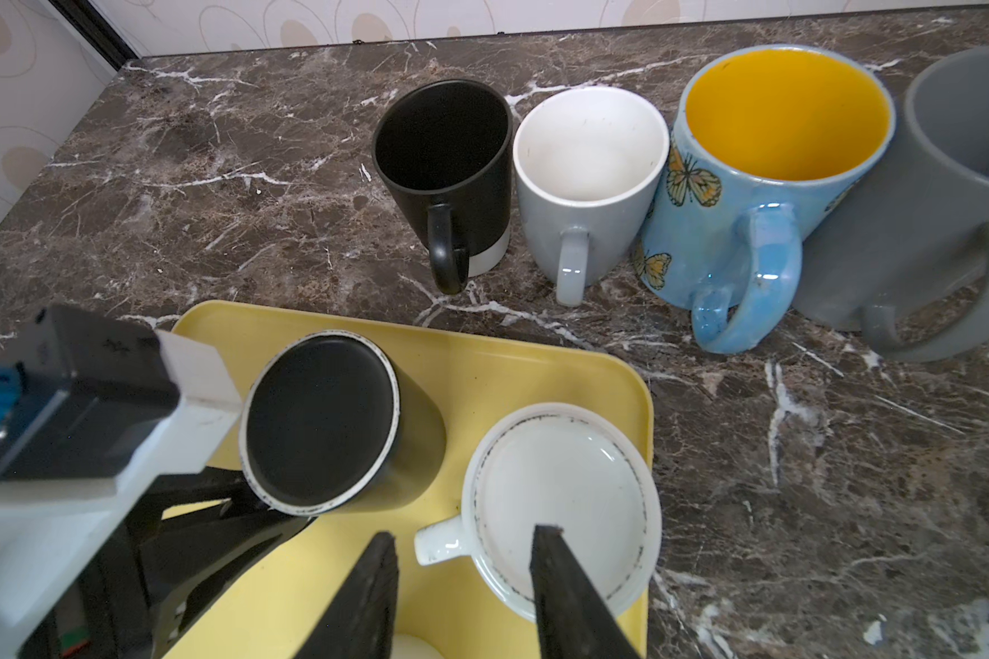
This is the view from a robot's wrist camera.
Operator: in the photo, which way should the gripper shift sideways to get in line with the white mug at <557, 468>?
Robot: right
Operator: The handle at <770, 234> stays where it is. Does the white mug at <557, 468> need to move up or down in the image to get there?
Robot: up
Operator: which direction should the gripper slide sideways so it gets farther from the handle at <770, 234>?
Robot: left
